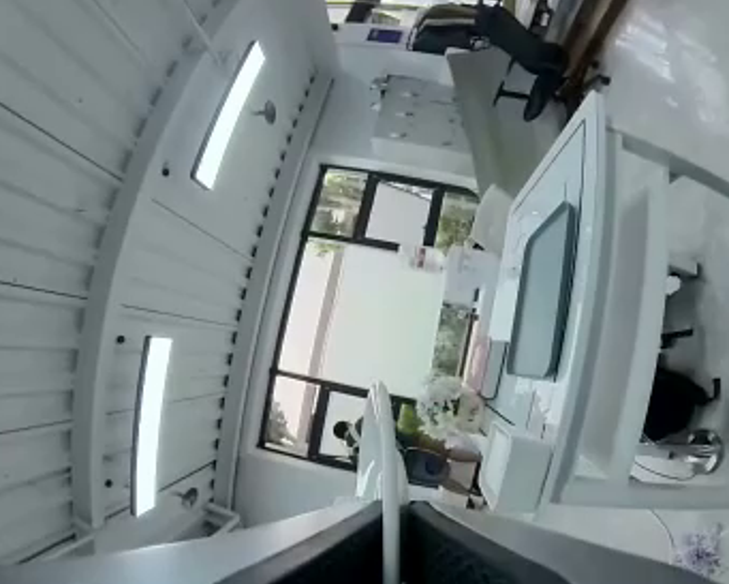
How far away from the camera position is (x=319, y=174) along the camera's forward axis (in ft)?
13.75

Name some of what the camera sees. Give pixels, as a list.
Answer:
- plate [390, 552]

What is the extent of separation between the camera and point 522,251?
84.1 cm

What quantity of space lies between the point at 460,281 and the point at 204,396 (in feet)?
9.27

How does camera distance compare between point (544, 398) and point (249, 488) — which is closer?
point (544, 398)

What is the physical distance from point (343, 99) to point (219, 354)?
337.2cm

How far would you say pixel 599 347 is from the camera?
0.44 m

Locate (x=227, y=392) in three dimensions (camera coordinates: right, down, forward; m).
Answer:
(-1.564, 1.081, 3.443)

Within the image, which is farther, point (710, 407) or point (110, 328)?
point (110, 328)

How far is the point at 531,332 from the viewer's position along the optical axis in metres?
0.62

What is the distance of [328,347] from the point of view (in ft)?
12.41

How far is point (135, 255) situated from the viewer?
2052mm

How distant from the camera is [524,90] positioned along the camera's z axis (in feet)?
8.78

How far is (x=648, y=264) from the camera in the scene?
527 mm

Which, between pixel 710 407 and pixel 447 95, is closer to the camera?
pixel 710 407

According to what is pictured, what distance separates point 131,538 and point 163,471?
646mm

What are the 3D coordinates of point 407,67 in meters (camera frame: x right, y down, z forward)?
(0.445, -2.764, 3.677)

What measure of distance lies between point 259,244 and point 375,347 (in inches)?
69.05
